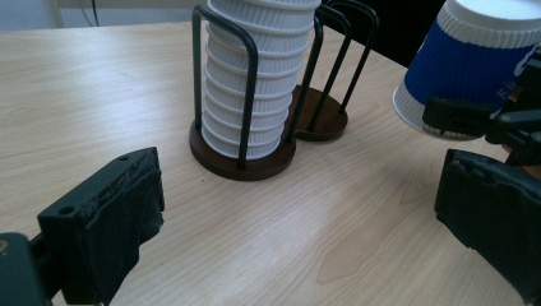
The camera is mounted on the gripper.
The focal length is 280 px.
camera depth of point x=33, y=137	9.4 inches
sensor-to-cup located at x=467, y=66 distance	7.2 inches
point x=245, y=230 distance to camera	8.4 inches
point x=133, y=105 camera distance	11.7 inches
Euclidean point x=245, y=230–the cup located at x=467, y=66	7.6 inches
point x=112, y=251 / point x=124, y=208 distance	0.4 inches
depth at point x=438, y=60	7.6 inches
line length point x=438, y=60 to point x=133, y=105	11.3 inches
